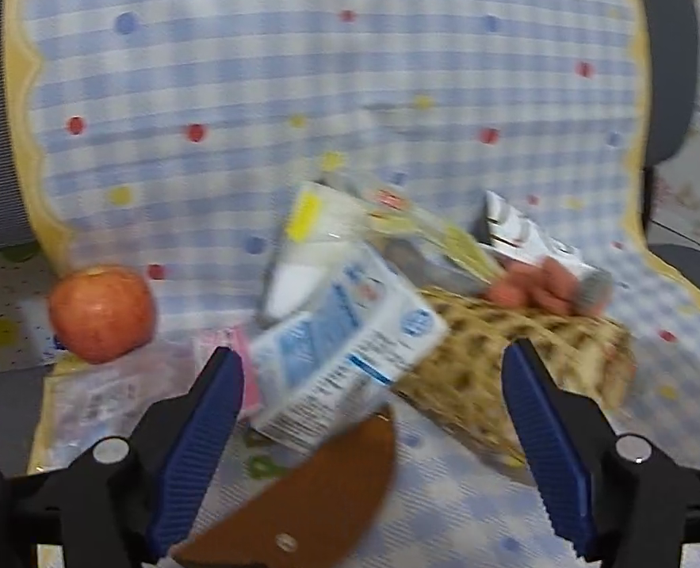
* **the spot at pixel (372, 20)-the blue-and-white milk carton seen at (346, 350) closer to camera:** the blue-and-white milk carton seen at (346, 350)
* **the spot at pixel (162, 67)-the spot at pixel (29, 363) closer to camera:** the spot at pixel (162, 67)
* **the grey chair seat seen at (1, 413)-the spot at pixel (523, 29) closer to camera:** the grey chair seat seen at (1, 413)
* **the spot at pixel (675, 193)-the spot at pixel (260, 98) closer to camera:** the spot at pixel (260, 98)
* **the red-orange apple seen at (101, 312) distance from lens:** 304 mm
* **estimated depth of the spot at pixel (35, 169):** 273 mm
